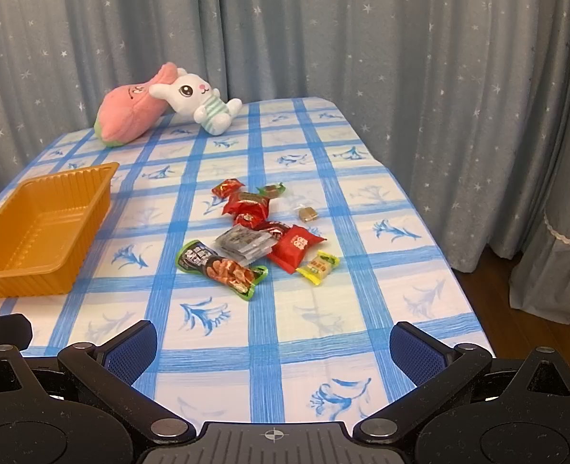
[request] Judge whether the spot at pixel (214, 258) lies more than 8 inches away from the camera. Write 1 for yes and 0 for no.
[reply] 1
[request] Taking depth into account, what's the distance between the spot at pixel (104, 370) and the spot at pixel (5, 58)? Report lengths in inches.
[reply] Approximately 48 inches.
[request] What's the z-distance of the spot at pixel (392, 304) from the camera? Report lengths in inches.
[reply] Approximately 14 inches.
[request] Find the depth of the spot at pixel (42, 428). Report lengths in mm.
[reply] Approximately 46 millimeters.
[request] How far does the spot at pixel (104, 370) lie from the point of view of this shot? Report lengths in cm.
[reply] Approximately 7 centimeters.
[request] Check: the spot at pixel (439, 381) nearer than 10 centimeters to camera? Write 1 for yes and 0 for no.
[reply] 1
